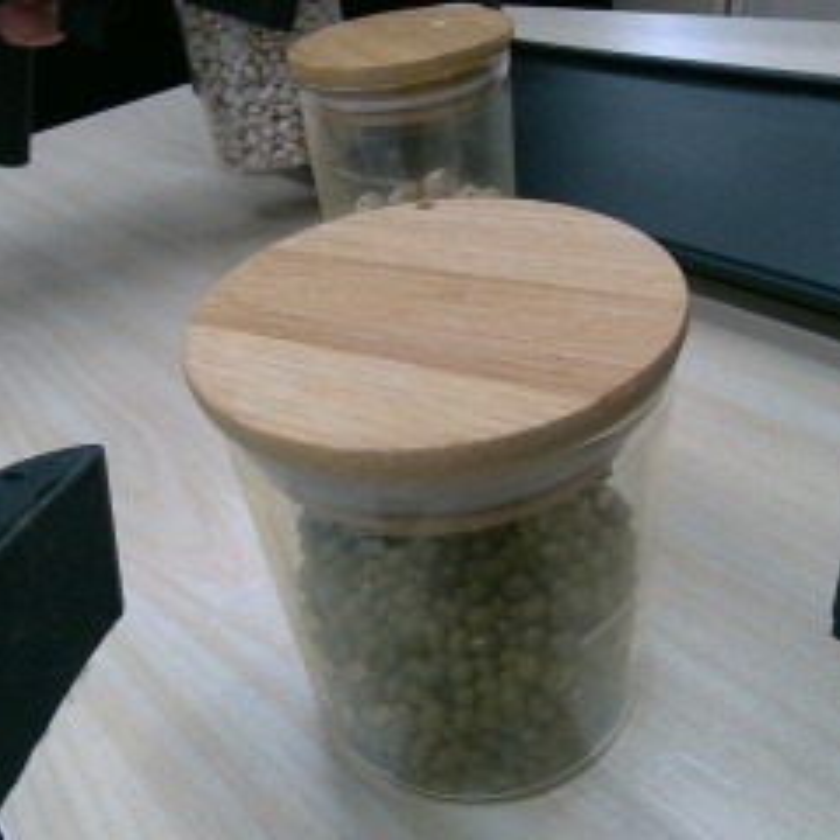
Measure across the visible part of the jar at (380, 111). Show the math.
Real size ≈ 7.0 cm
Endpoints: (309, 120), (510, 95)
Size in the image = sqrt((510 - 309)^2 + (120 - 95)^2) = 203 px
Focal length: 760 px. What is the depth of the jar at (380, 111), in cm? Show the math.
Distance = focal length * real size / size in the image = 760 * 7.0 / 203 = 26.2 cm
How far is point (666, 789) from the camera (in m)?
0.160
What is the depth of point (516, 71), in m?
0.512
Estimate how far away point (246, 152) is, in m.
0.365
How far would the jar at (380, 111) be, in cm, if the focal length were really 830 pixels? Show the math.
Distance = focal length * real size / size in the image = 830 * 7.0 / 203 = 28.6 cm
